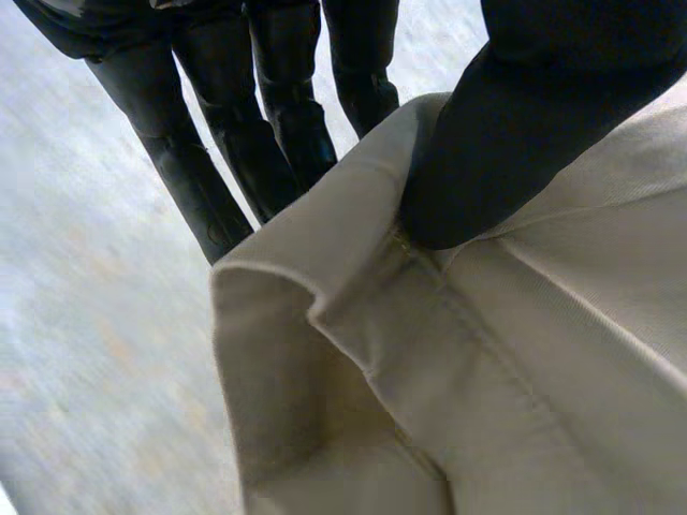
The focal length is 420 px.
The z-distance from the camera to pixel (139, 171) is 75.3 centimeters.
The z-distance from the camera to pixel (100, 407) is 65.9 centimeters.
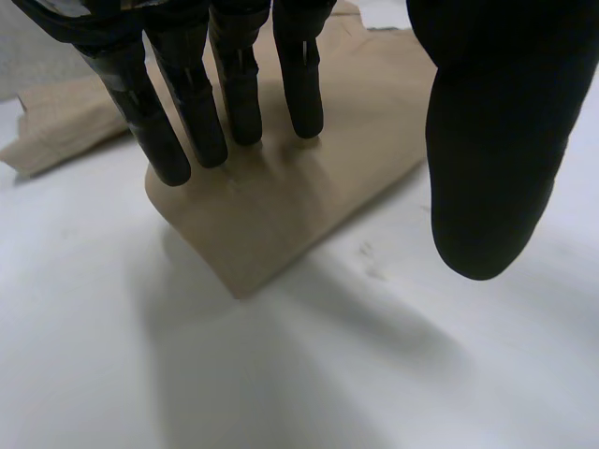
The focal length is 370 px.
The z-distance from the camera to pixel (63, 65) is 60.8 centimeters.
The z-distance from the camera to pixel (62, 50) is 59.9 centimeters.
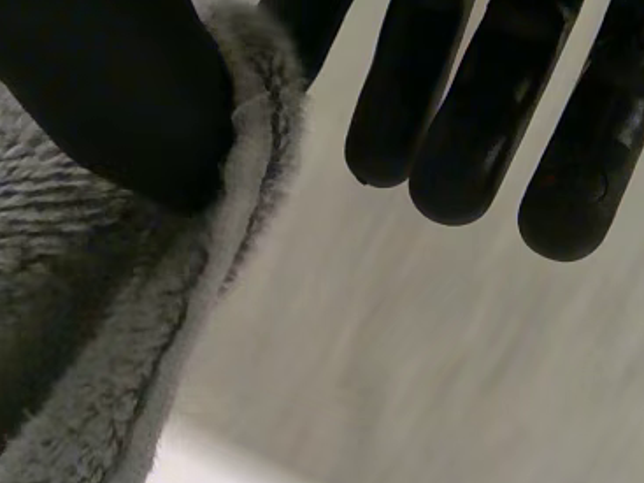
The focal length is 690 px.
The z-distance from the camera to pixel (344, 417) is 59.7 centimeters.
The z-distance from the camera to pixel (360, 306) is 59.5 centimeters.
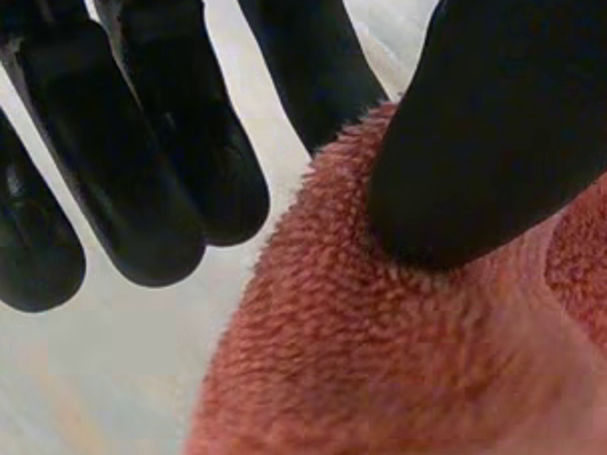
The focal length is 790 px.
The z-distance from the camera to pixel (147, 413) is 51.5 centimeters.
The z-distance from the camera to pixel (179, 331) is 54.1 centimeters.
